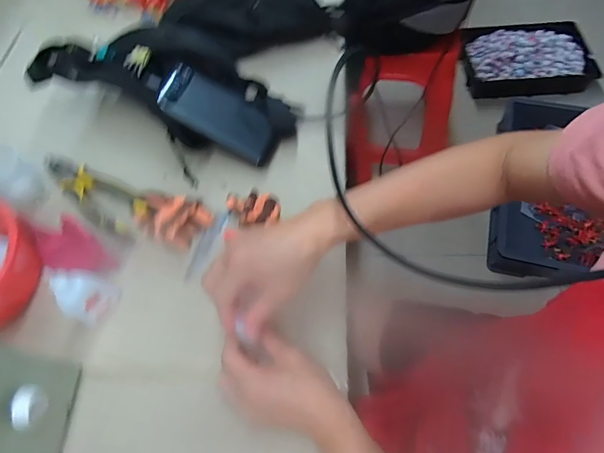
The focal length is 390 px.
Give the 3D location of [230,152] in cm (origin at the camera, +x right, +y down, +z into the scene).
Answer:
(-9.3, -9.6, 50.8)

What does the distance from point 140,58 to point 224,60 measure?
0.411 feet

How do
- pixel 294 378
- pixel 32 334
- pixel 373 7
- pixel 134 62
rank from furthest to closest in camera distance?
pixel 373 7 → pixel 134 62 → pixel 32 334 → pixel 294 378

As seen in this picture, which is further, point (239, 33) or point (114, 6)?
point (114, 6)

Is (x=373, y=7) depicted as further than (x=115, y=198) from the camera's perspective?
Yes

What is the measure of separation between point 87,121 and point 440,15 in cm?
69.8

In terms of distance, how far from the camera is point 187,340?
42.3cm

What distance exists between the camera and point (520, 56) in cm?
137.3

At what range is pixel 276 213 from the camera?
0.459 metres

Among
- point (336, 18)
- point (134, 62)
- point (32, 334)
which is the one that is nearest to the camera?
point (32, 334)

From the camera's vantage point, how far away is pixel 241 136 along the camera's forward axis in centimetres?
50.5

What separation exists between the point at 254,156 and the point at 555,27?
4.851 ft

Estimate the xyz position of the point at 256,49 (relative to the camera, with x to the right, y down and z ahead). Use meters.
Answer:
(-0.068, -0.265, 0.590)

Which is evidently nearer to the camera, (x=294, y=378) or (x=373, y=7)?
(x=294, y=378)

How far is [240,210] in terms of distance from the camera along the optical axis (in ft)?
1.561

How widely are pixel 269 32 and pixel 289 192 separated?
27.1 centimetres

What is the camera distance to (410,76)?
39.04 inches

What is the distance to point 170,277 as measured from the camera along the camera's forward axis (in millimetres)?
455

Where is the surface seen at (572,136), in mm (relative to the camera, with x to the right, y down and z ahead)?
(213, -71, 307)

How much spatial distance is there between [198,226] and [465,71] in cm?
132.1

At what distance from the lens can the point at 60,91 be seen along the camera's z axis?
1.778ft

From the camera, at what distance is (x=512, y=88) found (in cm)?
137.9

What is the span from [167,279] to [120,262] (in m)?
0.061
